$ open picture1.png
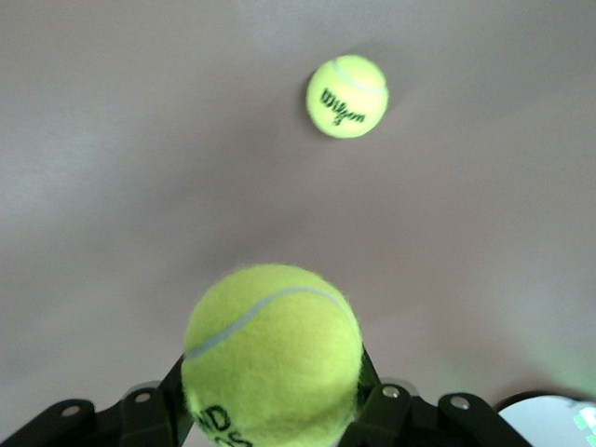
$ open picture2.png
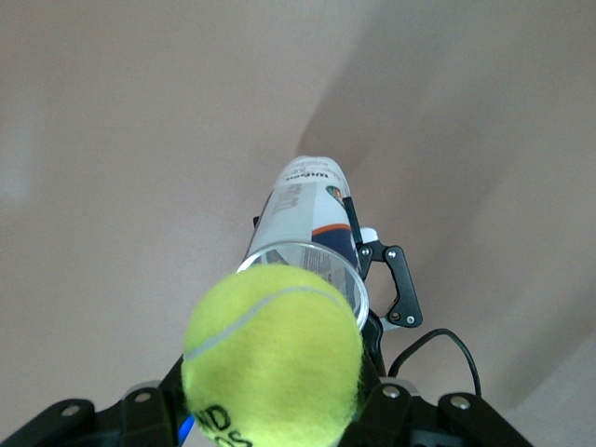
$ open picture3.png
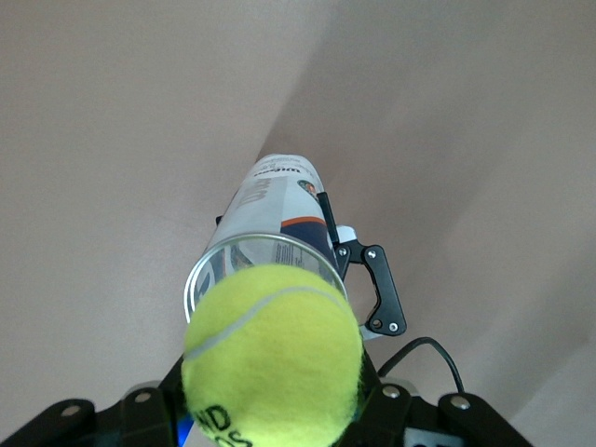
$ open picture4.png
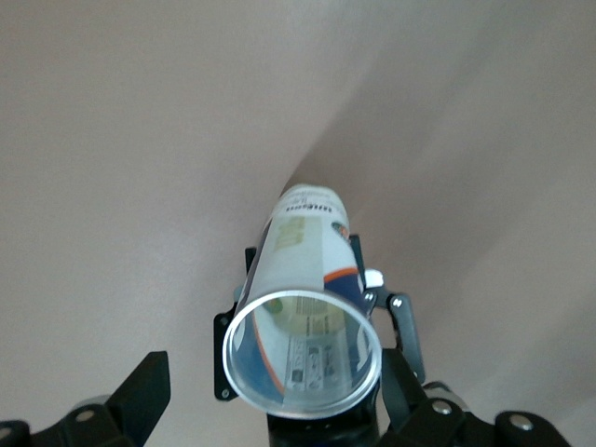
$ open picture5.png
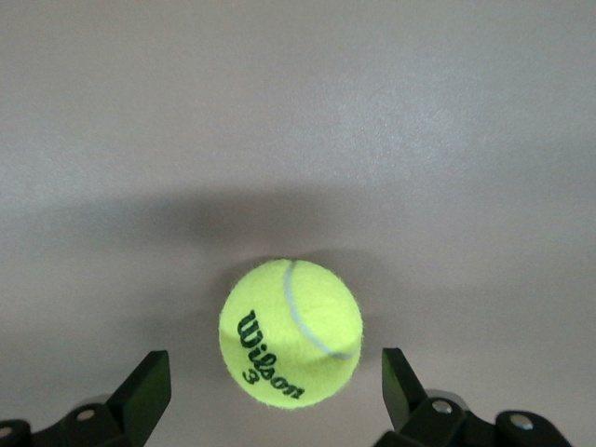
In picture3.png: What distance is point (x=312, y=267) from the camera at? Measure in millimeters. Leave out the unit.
157

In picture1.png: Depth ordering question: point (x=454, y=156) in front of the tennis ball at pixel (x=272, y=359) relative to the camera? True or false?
false

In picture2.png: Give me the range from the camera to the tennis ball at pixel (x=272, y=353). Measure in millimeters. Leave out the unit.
102

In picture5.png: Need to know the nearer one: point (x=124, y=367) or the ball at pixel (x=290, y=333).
ball at pixel (x=290, y=333)

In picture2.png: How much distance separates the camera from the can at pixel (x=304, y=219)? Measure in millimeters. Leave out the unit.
233

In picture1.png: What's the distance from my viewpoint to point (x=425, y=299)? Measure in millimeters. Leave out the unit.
452

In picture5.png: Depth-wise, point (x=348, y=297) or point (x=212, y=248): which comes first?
point (x=348, y=297)

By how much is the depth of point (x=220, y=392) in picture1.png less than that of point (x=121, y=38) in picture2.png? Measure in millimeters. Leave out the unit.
264

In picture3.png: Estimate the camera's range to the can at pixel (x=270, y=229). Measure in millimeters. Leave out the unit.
162

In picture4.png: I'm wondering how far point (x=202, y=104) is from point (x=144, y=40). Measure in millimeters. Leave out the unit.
69

